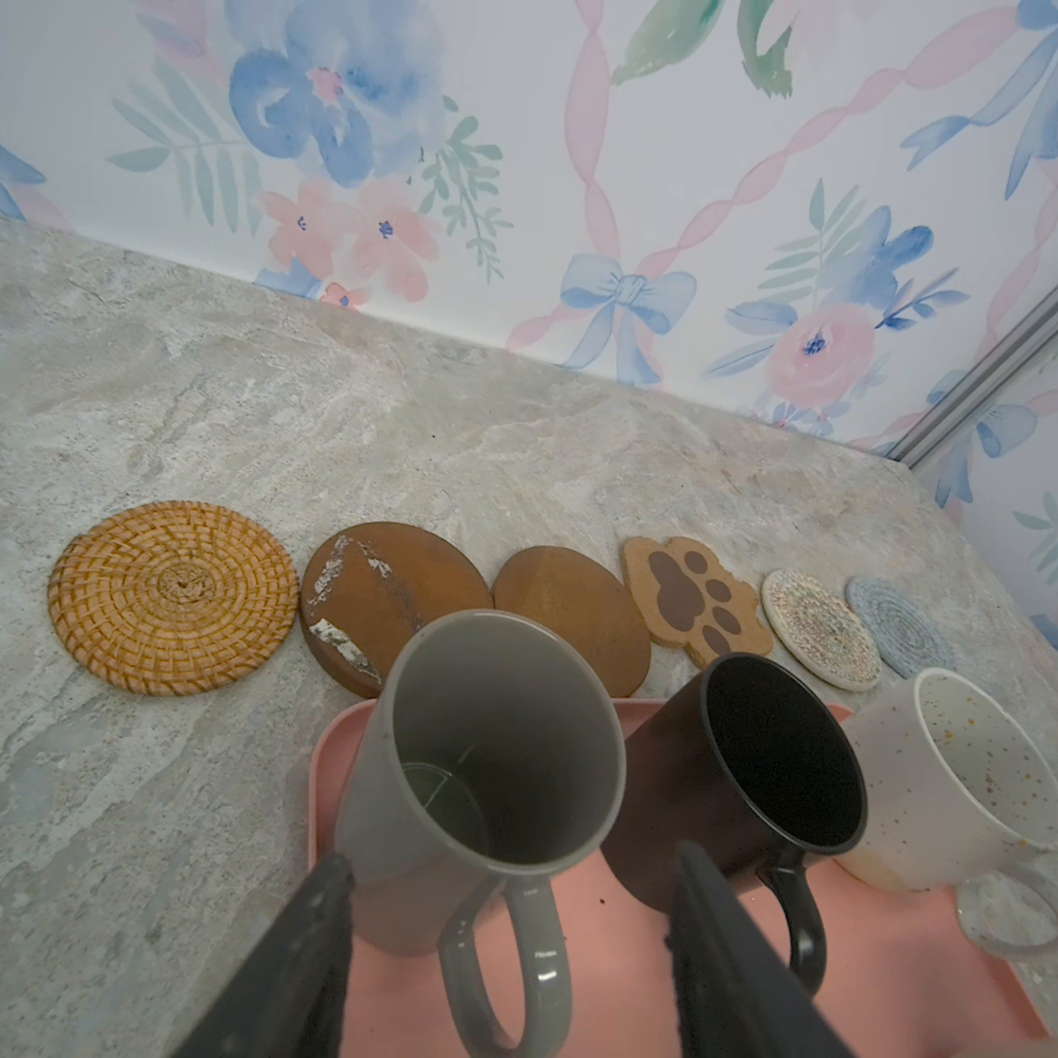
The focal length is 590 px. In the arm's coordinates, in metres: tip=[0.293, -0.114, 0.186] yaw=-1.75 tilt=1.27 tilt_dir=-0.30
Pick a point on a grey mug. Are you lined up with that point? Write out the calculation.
Grey mug: at (488, 773)
Going straight down, the gripper lands at: (317, 1049)
Gap right in the image ≈ 0.052 m
Gap up in the image ≈ 0.088 m
Image right, in the arm's axes = (cos(yaw), sin(yaw)) = (cos(-1.75), sin(-1.75)) = (-0.178, -0.984)
Image up, in the arm's axes = (-sin(yaw), cos(yaw)) = (0.984, -0.178)
Move = gap right × image right + gap up × image up = 0.052 × (-0.178, -0.984) + 0.088 × (0.984, -0.178) = (0.077, -0.067) m
New position = tip + move = (0.293, -0.114) + (0.077, -0.067) = (0.370, -0.181) m
Distance to move = √(0.077² + (-0.067)²) = 0.102 m
Lined up (within 0.02 m)? 0.102 ≥ 0.02, so no
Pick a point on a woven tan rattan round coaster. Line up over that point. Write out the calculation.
Woven tan rattan round coaster: at (176, 582)
Going straight down, the gripper lands at: (317, 1049)
Gap right in the image ≈ -0.103 m
Gap up in the image ≈ 0.164 m
Image right, in the arm's axes = (cos(yaw), sin(yaw)) = (cos(-1.75), sin(-1.75)) = (-0.178, -0.984)
Image up, in the arm's axes = (-sin(yaw), cos(yaw)) = (0.984, -0.178)
Move = gap right × image right + gap up × image up = -0.103 × (-0.178, -0.984) + 0.164 × (0.984, -0.178) = (0.180, 0.072) m
New position = tip + move = (0.293, -0.114) + (0.180, 0.072) = (0.473, -0.042) m
Distance to move = √(0.180² + 0.072²) = 0.194 m
Lined up already (within 0.02 m)? 0.194 ≥ 0.02, so no
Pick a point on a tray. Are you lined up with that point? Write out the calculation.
Tray: at (917, 997)
Going straight down, the gripper lands at: (317, 1049)
Gap right in the image ≈ 0.304 m
Gap up in the image ≈ 0.028 m
Image right, in the arm's axes = (cos(yaw), sin(yaw)) = (cos(-1.75), sin(-1.75)) = (-0.178, -0.984)
Image up, in the arm's axes = (-sin(yaw), cos(yaw)) = (0.984, -0.178)
Move = gap right × image right + gap up × image up = 0.304 × (-0.178, -0.984) + 0.028 × (0.984, -0.178) = (-0.027, -0.304) m
New position = tip + move = (0.293, -0.114) + (-0.027, -0.304) = (0.266, -0.418) m
Distance to move = √((-0.027)² + (-0.304)²) = 0.305 m
Lined up (within 0.02 m)? 0.305 ≥ 0.02, so no
